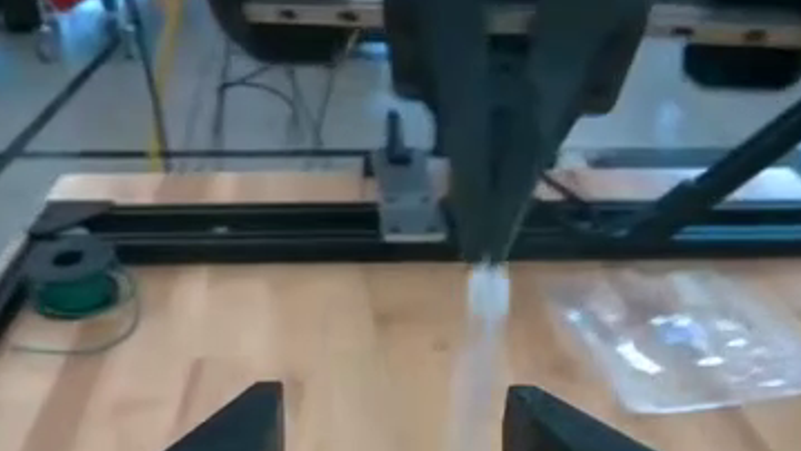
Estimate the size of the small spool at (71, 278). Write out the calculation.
True size ≈ 6.0 cm
Edges: (31, 285), (115, 271)
Size in pixels = √((115 - 31)² + (285 - 271)²) = 85 px
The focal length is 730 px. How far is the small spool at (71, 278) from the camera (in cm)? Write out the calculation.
Distance from the camera = focal length × true size / size in pixels = 730 × 6.0 / 85 = 51.5 cm
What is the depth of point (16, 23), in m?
4.196
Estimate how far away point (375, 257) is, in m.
0.604
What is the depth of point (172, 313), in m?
0.543
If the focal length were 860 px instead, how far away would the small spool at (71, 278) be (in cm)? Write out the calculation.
Distance from the camera = focal length × true size / size in pixels = 860 × 6.0 / 85 = 60.7 cm
